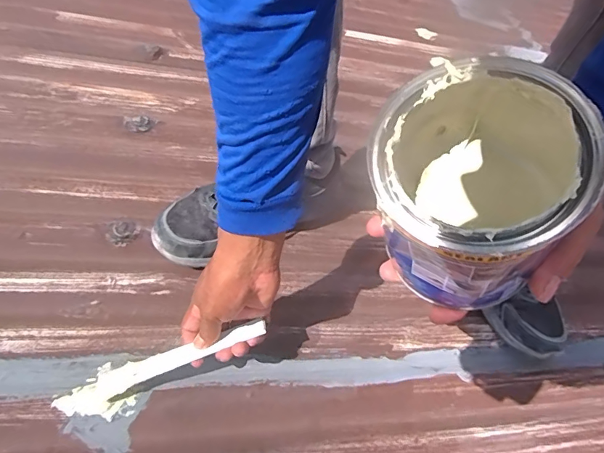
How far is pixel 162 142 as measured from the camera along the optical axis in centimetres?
71.8

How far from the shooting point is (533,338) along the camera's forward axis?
0.58 meters

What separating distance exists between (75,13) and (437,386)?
961 millimetres

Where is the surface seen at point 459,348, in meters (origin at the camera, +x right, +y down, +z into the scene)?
(0.220, 0.170, 0.607)

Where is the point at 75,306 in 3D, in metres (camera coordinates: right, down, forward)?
(-0.267, 0.095, 0.514)

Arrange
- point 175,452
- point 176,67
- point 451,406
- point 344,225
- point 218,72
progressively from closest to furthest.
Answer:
point 218,72
point 175,452
point 451,406
point 344,225
point 176,67

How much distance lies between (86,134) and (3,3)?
0.40 m

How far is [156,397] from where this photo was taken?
1.519 feet

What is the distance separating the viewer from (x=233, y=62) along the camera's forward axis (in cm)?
29.6

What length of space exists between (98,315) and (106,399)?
10.9cm

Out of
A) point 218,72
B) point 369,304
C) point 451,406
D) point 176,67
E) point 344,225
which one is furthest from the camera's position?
point 176,67

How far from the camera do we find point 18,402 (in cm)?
42.7

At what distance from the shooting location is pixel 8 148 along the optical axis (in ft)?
2.05

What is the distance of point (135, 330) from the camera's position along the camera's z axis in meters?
0.50

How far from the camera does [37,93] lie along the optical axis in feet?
2.34

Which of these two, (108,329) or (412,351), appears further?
(412,351)

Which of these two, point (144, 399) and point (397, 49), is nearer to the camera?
point (144, 399)

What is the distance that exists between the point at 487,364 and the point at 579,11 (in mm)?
434

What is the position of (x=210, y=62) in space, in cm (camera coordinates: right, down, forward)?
(-6.3, -11.4, 30.3)

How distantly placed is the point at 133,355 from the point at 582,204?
1.517 ft

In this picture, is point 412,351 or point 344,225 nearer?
point 412,351

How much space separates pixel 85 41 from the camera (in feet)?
2.76

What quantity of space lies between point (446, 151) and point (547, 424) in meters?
0.46
